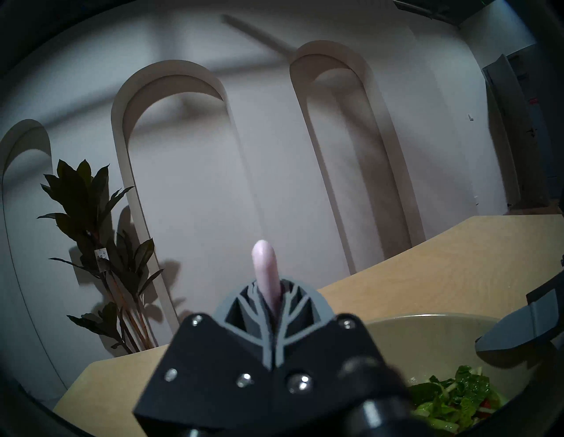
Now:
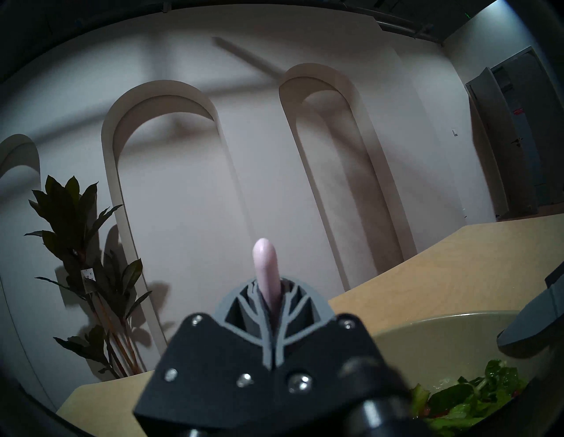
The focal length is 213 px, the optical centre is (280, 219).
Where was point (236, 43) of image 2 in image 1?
[245, 21]
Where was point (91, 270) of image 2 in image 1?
[104, 249]
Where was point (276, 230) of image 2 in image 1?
[284, 214]
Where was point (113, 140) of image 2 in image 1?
[123, 122]
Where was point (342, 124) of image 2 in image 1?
[355, 104]
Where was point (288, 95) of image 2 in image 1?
[299, 73]
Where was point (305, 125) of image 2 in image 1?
[316, 105]
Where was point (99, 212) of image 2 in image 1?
[111, 194]
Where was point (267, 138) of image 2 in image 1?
[276, 118]
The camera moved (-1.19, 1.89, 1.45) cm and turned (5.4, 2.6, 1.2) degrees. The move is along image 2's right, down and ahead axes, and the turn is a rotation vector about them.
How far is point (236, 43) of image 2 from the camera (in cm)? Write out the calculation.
Match in image 1: (245, 21)
Lens distortion: too large to triangulate
Depth: about 165.8 cm
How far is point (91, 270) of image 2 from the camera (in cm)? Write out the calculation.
Match in image 1: (104, 249)
Lens distortion: too large to triangulate
Depth: about 104.1 cm
